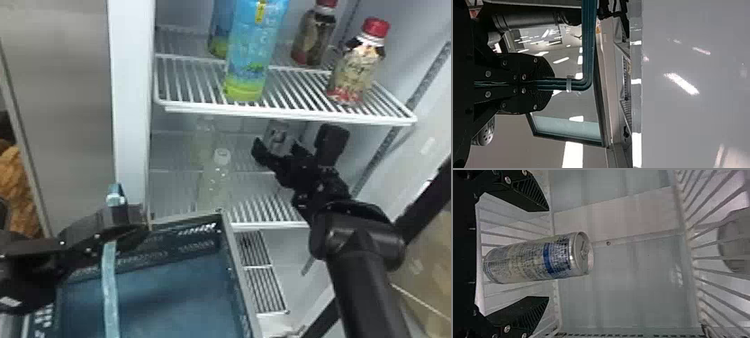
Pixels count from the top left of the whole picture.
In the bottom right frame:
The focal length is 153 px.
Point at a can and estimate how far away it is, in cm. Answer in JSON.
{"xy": [528, 257], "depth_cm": 17.1}
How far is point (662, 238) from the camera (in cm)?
30.6
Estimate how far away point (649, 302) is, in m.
0.308
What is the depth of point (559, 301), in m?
0.342
